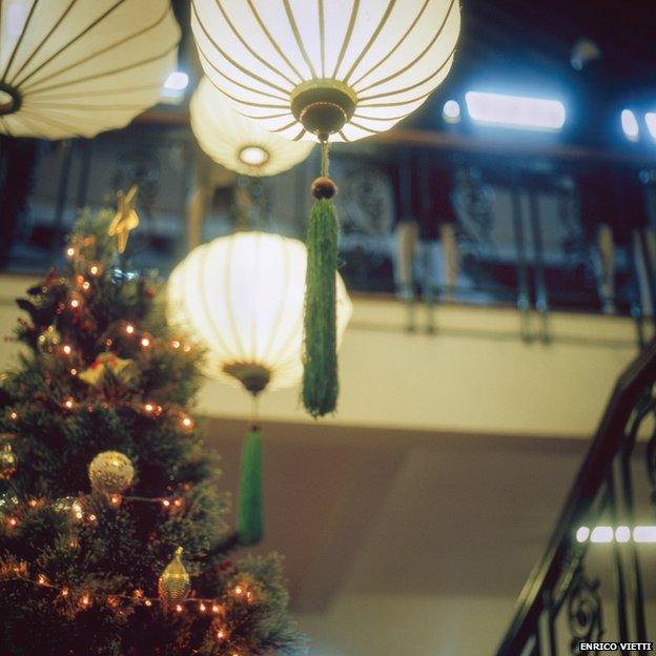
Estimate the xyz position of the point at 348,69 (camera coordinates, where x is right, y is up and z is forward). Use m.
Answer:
(0.04, 0.51, 1.43)

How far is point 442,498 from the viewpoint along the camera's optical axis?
4.13 m

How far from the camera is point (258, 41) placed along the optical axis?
55.1 inches

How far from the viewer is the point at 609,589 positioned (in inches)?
195

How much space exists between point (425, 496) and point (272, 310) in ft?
7.22

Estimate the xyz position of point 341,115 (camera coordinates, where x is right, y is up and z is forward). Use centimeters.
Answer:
(3, 44, 150)

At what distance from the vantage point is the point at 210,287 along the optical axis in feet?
7.65

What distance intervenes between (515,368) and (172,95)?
545 cm

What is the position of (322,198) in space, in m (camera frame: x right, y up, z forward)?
(-0.01, 0.28, 1.59)

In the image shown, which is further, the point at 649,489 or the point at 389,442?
the point at 649,489

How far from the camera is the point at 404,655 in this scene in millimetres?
4914

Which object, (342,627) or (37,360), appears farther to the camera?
(342,627)

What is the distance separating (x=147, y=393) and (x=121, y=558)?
421 mm

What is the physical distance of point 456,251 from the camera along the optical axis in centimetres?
524

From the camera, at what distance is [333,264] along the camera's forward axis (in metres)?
1.53

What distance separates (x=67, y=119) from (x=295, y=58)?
865mm

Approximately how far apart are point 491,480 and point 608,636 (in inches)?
77.3

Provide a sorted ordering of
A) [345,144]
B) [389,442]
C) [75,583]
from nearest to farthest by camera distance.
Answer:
[75,583]
[389,442]
[345,144]

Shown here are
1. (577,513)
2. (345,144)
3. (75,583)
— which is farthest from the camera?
(345,144)

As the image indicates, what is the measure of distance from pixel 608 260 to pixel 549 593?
103 inches

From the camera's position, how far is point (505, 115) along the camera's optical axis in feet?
27.3

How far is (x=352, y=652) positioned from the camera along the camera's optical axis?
191 inches

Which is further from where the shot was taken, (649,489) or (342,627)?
(342,627)
